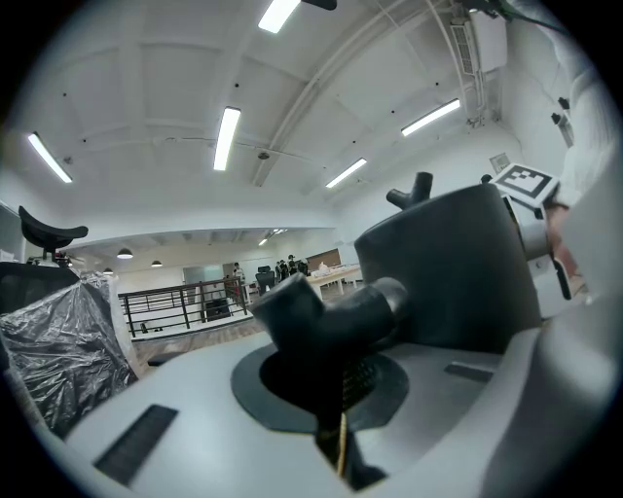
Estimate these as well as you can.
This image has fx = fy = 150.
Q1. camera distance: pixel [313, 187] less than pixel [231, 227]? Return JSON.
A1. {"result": false}

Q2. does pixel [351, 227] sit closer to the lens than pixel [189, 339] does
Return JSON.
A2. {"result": false}

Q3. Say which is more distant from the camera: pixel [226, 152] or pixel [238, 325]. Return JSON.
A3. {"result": "pixel [238, 325]"}

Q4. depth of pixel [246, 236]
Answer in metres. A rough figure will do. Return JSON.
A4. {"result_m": 5.0}

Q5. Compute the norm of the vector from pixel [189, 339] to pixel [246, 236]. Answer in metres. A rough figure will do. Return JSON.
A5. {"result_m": 3.7}

